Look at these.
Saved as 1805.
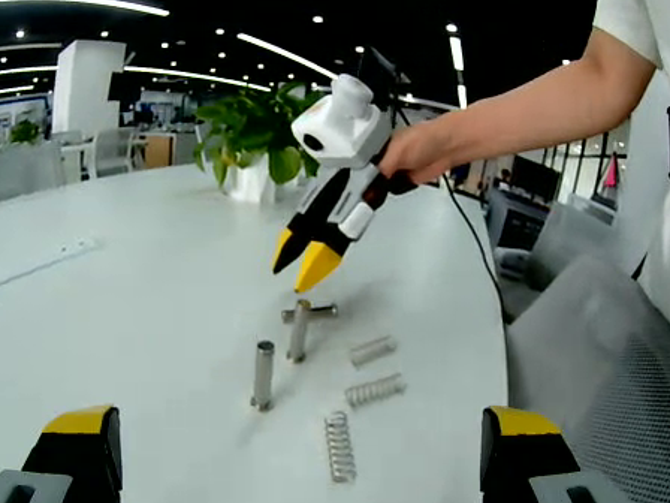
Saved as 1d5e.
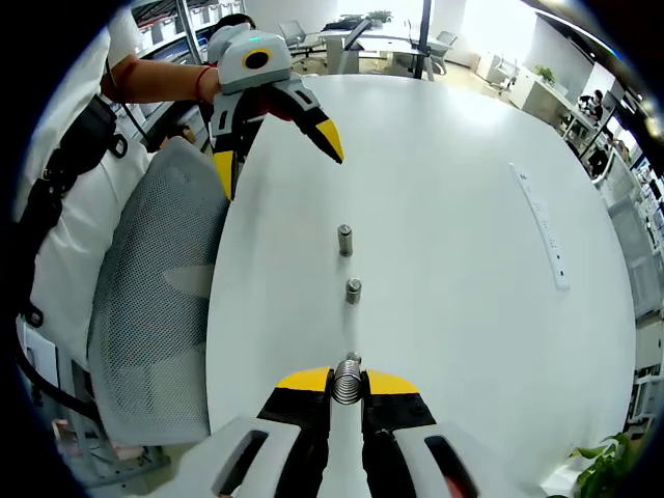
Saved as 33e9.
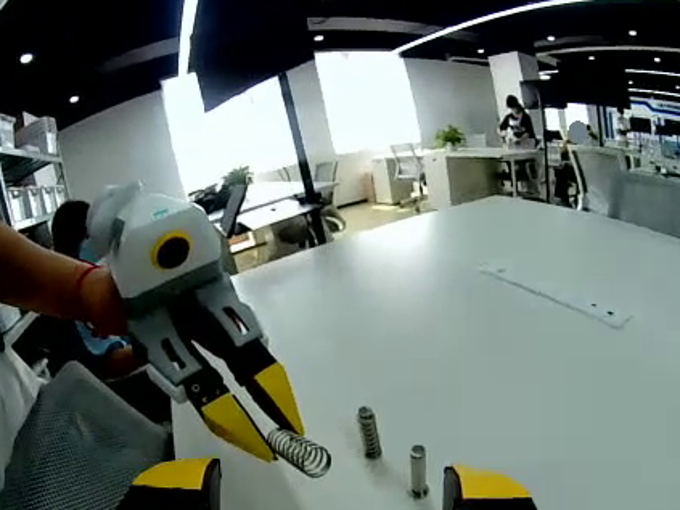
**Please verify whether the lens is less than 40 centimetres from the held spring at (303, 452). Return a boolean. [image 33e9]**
True

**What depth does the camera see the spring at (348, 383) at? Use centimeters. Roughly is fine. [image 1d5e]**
That's 10 centimetres.

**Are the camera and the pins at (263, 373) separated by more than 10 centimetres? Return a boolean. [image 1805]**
True

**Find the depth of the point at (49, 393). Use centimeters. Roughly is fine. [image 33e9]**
The point at (49, 393) sits about 22 centimetres away.

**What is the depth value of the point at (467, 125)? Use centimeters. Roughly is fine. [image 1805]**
Roughly 28 centimetres.

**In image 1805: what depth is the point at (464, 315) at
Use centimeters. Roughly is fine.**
I'd say 40 centimetres.

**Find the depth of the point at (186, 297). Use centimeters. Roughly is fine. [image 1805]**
It's roughly 32 centimetres from the lens.

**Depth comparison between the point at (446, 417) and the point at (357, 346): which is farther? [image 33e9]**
The point at (357, 346) lies farther out.

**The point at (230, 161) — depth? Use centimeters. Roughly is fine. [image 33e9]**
Its depth is about 408 centimetres.

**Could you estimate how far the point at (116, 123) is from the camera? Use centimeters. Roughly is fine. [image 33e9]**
I'd estimate 342 centimetres.

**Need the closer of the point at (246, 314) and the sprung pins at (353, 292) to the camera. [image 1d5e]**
Closer: the sprung pins at (353, 292)

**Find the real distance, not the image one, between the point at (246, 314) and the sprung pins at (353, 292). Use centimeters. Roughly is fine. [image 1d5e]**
approx 15 centimetres

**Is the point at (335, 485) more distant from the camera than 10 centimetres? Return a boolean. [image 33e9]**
True

